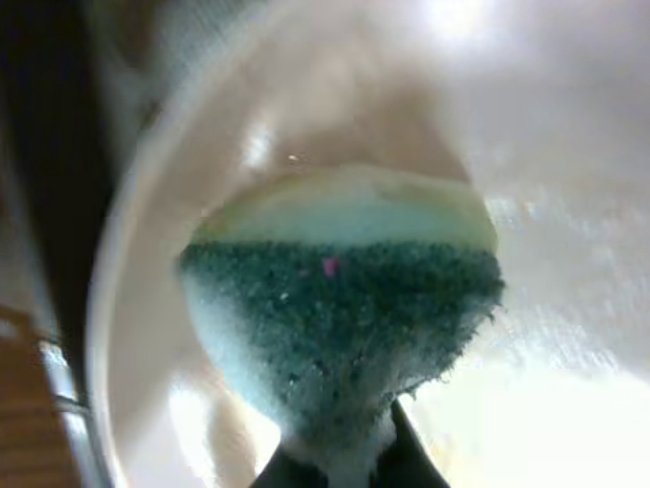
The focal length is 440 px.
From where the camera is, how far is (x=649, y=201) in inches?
3.01

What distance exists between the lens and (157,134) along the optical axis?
0.279 ft

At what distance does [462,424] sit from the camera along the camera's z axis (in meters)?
0.094

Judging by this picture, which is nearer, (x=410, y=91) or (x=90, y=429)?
(x=410, y=91)

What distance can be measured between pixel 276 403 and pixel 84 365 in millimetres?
46

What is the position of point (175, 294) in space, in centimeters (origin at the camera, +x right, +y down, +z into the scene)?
(-2.9, 1.0, 8.8)

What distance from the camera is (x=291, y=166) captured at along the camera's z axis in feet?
0.258

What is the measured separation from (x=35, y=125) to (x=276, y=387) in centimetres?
6.9

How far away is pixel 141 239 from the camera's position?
0.085m

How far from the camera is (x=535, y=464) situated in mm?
95

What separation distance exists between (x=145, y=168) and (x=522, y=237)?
0.072m

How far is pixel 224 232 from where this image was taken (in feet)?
0.251

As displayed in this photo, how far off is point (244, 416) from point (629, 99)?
0.319 ft

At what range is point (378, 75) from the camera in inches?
2.84

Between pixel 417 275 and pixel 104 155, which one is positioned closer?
pixel 417 275

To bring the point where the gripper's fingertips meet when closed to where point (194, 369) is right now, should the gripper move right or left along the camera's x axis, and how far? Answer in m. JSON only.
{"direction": "left", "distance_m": 0.033}

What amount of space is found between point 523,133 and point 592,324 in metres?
0.041

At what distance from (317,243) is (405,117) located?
0.087 feet

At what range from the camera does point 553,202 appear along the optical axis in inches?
3.07

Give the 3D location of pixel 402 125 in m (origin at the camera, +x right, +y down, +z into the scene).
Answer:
(0.013, -0.020, 0.075)

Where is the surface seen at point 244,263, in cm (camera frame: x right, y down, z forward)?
(-1.3, 0.3, 7.2)

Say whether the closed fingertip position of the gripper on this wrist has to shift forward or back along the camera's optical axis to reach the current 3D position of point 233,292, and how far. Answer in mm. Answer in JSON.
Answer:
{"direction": "back", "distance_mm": 22}

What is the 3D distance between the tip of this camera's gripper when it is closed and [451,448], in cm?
2.7

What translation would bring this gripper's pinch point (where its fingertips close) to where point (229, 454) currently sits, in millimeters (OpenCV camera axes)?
(-27, 14, 7)
